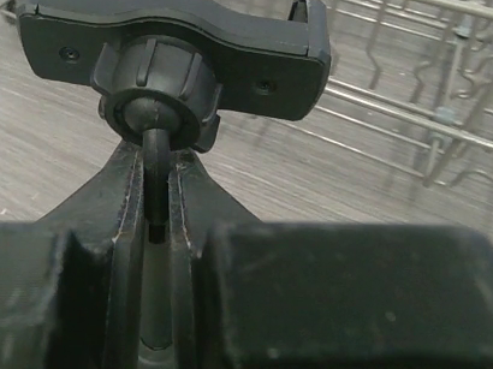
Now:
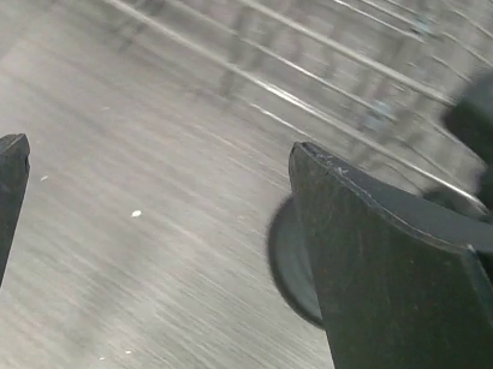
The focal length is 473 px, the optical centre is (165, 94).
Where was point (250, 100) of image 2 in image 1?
[286, 122]
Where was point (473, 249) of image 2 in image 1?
on the gripper
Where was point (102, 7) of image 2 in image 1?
hidden
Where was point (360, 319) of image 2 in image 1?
on the gripper
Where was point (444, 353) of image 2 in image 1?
on the gripper
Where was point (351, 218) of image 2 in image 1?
on the gripper
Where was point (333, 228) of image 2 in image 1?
on the gripper
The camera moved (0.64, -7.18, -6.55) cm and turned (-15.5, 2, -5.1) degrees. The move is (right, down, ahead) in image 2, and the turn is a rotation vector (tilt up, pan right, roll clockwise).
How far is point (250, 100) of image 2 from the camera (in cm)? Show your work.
Same point in image 1: (286, 122)
Lens distortion: small
Corrected for the turn = (286, 122) rotated by (15.5, -2, 5.1) degrees = (273, 3)
Shift in y = 3 - 100 = -97 px
Pixels from centre = 3 - 94 = -91 px
Depth = (focal length · move down - pixels from centre · move ahead) / shift = (473 · (-7.18) - (-91) · (-6.55)) / (-97) = (-3396.14 - 596.05) / (-97) = -3992.19 / (-97) = 41.2 cm
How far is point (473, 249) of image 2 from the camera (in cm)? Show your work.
Same point in image 1: it moves with the camera, so can't triangulate
Estimated depth ≈ 6.2 cm
